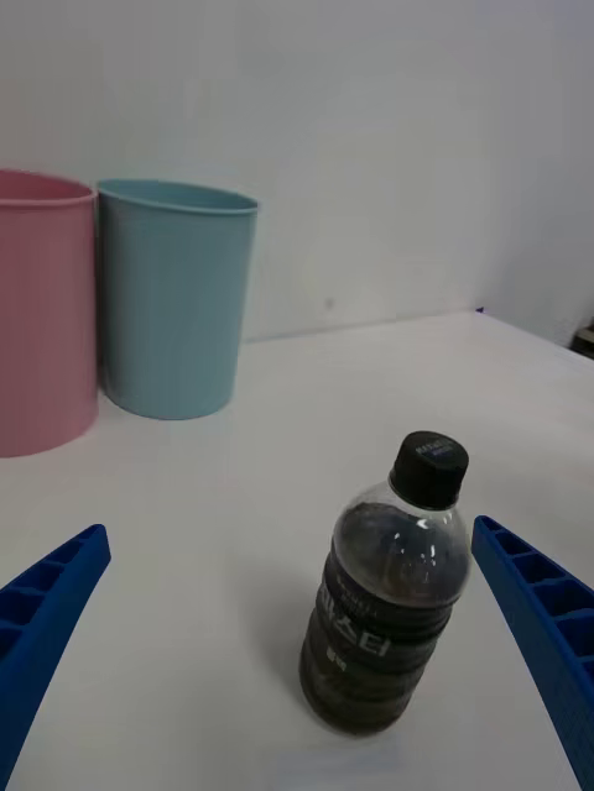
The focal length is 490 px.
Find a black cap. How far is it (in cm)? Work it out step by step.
Position in the image: (430, 466)
Edges: (396, 459), (462, 481)
Apparent size = sqrt((462 - 396)^2 + (481 - 459)^2) = 70 px
True size ≈ 2.9 cm
Distance from the camera = focal length * true size / apparent size = 490 * 2.9 / 70 = 20.3 cm
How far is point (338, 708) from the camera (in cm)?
26.5
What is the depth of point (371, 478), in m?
0.484
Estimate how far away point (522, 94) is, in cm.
81.1
